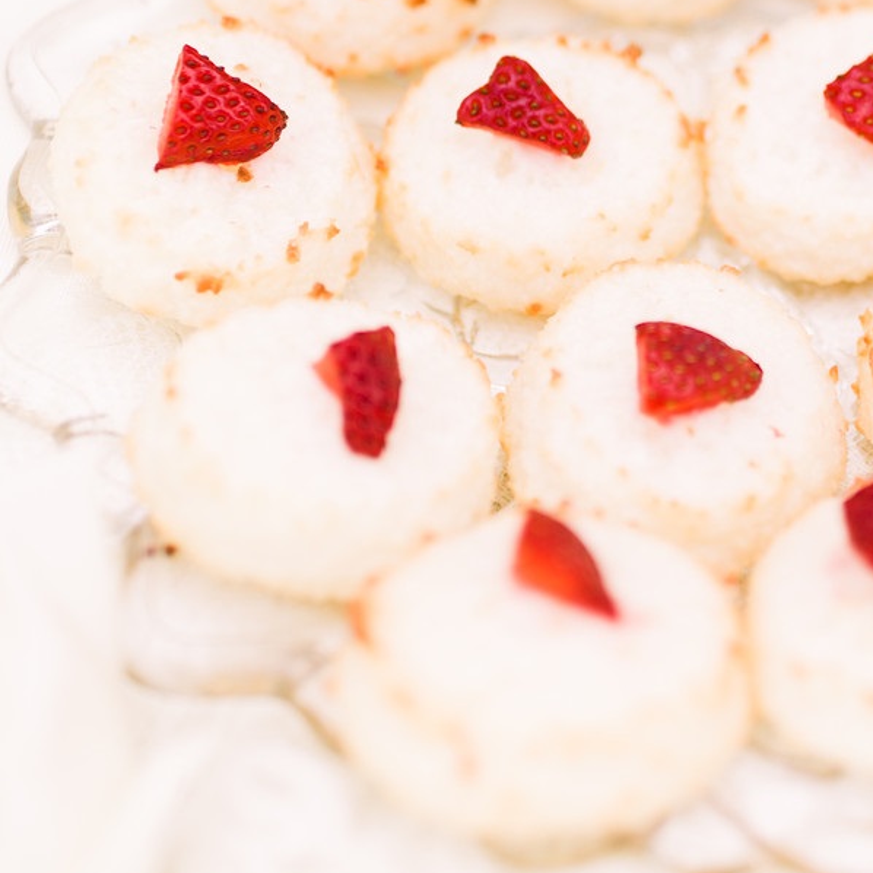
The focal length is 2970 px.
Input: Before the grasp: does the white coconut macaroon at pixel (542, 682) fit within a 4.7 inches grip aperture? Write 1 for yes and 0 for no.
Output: 1
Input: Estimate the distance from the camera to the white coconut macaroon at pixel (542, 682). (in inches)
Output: 14.5
